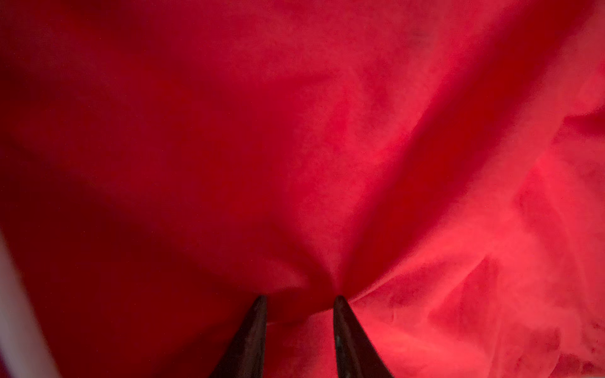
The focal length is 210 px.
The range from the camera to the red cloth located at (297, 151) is 3.3 inches.
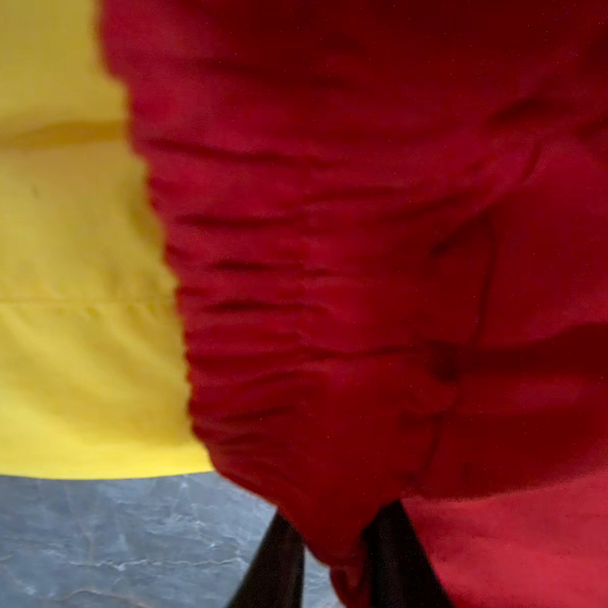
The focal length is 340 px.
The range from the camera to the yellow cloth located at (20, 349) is 3.4 inches.
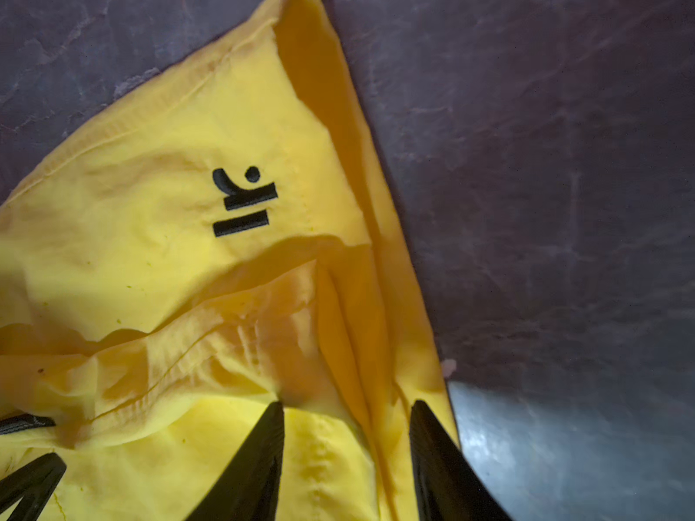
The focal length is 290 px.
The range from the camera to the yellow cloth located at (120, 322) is 6.4 inches.
